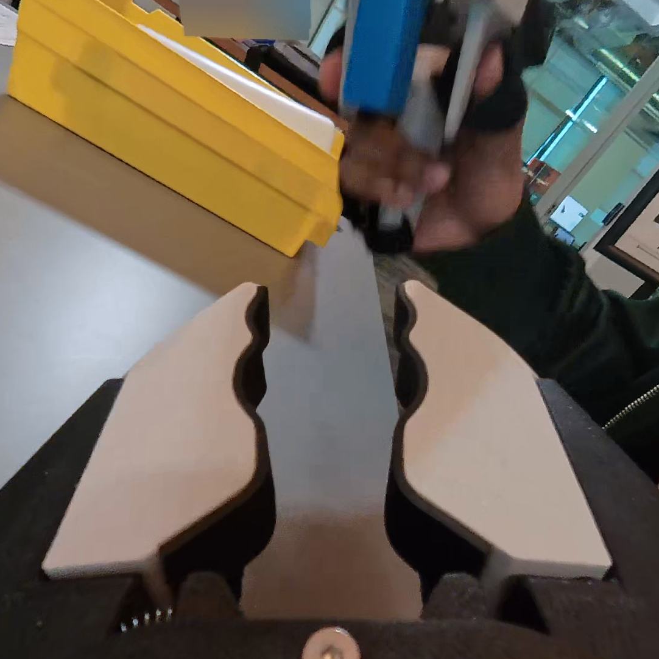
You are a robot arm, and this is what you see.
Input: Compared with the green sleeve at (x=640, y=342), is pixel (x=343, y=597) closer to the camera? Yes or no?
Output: Yes.
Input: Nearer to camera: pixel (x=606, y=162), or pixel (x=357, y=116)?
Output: pixel (x=357, y=116)
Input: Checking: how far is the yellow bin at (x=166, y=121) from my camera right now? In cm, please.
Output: 40.2
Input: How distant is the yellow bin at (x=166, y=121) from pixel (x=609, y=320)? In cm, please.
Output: 38.2
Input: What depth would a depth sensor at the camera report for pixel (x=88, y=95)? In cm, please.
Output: 39.4
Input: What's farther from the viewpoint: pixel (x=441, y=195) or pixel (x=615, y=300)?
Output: pixel (x=615, y=300)
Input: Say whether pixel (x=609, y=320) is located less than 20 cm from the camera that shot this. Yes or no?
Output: No.
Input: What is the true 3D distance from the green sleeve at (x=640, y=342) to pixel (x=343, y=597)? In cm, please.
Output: 30.0
